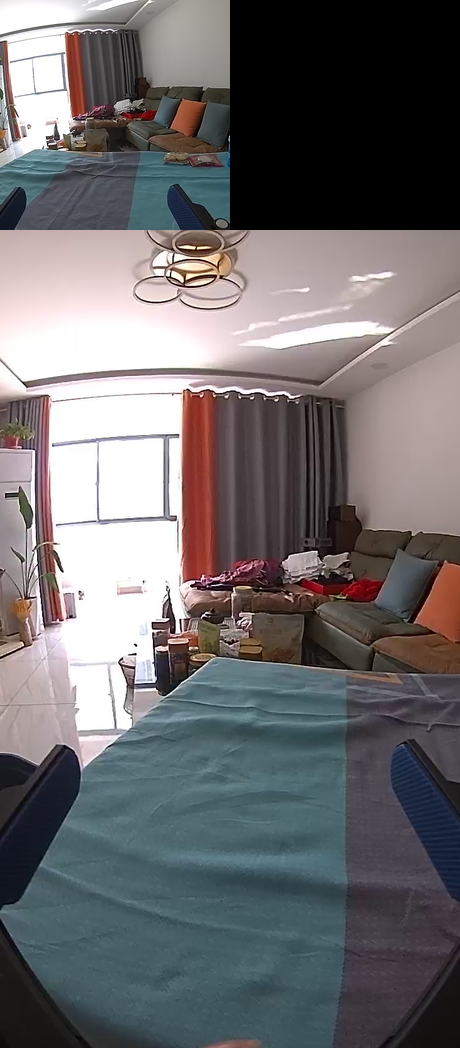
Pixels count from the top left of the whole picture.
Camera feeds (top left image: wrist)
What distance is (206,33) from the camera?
171.1 centimetres

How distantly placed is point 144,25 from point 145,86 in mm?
1316

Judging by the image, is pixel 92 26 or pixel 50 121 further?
pixel 50 121

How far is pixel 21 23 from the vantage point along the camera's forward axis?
8.372ft

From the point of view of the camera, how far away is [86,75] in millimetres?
3511

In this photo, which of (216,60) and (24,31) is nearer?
(216,60)

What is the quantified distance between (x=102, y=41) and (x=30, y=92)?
1.958m

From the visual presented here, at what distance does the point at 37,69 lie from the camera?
3.576 metres

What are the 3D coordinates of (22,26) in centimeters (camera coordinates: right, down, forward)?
(-167.4, -176.1, 265.3)

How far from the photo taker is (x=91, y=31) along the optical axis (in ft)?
11.186

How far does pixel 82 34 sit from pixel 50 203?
370.4cm

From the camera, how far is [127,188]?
0.900ft

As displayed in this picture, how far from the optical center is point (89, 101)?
359.0 cm

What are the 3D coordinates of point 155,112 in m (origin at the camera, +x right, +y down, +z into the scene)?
(0.574, -0.038, 2.436)

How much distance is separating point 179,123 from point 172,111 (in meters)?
0.258

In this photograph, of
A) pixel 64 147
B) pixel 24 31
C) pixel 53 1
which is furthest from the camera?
pixel 24 31

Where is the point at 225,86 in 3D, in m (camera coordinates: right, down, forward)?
(1.163, -0.334, 1.566)

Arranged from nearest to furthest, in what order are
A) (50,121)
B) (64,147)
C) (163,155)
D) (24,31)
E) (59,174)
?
(59,174) < (163,155) < (64,147) < (24,31) < (50,121)

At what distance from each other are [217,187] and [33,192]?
327mm

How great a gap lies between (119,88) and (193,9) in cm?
225.5

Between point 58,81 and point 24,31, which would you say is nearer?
point 24,31

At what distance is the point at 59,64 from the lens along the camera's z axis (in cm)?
365.5

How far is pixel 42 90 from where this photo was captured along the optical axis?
3685 mm
